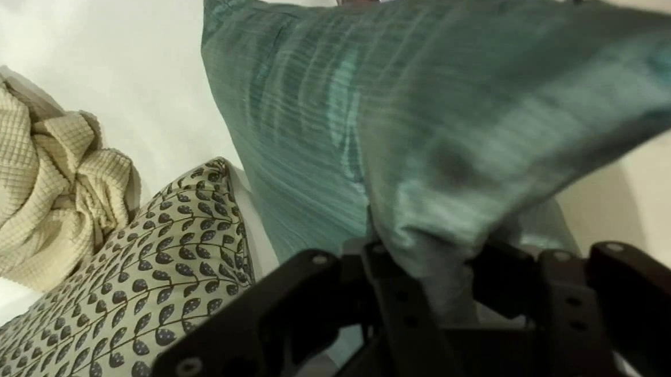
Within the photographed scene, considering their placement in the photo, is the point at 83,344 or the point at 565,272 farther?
the point at 83,344

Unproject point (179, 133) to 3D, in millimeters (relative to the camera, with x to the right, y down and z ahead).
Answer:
(-192, -68, 514)

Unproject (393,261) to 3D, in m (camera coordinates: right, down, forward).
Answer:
(0.017, 0.021, 0.122)

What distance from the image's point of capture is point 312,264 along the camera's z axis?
0.385 feet

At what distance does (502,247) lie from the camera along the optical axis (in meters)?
0.13

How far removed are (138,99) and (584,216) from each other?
0.47 m

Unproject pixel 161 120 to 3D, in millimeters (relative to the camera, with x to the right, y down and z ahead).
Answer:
(-212, -83, 509)

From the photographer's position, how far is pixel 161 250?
0.41m

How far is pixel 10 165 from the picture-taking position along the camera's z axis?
460 millimetres

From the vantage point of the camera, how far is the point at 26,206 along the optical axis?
47.3 cm

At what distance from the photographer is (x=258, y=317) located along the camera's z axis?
9.5cm

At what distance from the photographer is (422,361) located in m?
0.07

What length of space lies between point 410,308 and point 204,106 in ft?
1.50

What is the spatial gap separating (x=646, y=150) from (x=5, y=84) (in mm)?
650

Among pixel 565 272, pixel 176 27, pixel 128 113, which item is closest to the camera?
pixel 565 272

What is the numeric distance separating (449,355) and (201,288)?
347 millimetres

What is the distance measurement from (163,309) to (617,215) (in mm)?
368

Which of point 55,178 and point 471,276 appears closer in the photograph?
point 471,276

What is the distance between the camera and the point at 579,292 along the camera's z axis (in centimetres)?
9.8

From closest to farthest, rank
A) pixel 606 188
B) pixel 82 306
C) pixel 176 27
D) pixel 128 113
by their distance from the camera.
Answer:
pixel 606 188 → pixel 82 306 → pixel 176 27 → pixel 128 113

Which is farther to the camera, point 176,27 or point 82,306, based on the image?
point 176,27

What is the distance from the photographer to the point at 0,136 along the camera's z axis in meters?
0.46

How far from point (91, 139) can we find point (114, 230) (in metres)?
0.12
